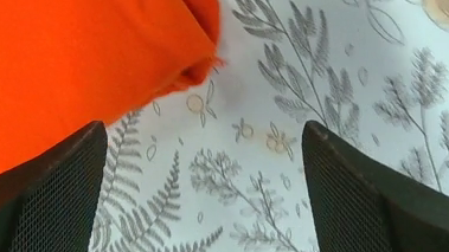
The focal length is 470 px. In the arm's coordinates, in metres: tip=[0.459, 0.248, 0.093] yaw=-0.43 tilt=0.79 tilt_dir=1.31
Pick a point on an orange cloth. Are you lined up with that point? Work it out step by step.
Orange cloth: at (2, 15)
Going straight down, the gripper lands at: (231, 98)
Offset right in the image ≈ -0.099 m
Offset up in the image ≈ 0.038 m
Image right, in the arm's axes = (cos(yaw), sin(yaw)) = (cos(-0.43), sin(-0.43)) = (0.909, -0.417)
Image up, in the arm's axes = (-sin(yaw), cos(yaw)) = (0.417, 0.909)
Move = offset right × image right + offset up × image up = -0.099 × (0.909, -0.417) + 0.038 × (0.417, 0.909) = (-0.074, 0.076) m
Goal = tip + move = (0.459, 0.248) + (-0.074, 0.076) = (0.385, 0.324) m
Distance to move = √((-0.074)² + 0.076²) = 0.106 m
Lined up (within 0.02 m)? 0.106 ≥ 0.02, so no
